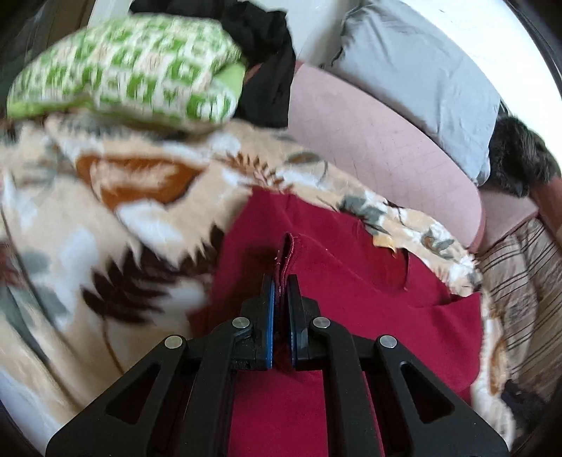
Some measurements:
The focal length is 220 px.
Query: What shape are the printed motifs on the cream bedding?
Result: Leaf-shaped
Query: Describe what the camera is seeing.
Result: A gripper with dark, ribbed fingers is at a piece of dark red fabric, which is bunched up at the fingertips. The fabric lies on a cream cover printed with brown and grey leaves. Behind it are pillows and some dark cloth.
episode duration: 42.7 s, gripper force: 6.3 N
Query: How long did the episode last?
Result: The episode lasted 42.7 s.
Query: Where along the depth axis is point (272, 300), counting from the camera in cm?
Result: Around 9.2 cm.
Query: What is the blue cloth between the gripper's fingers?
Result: The cloth there is dark red, not blue.
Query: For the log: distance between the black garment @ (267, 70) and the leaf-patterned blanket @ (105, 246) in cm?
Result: I get 38.6 cm.
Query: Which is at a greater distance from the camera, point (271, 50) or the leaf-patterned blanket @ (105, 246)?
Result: Point (271, 50), it's more distant.
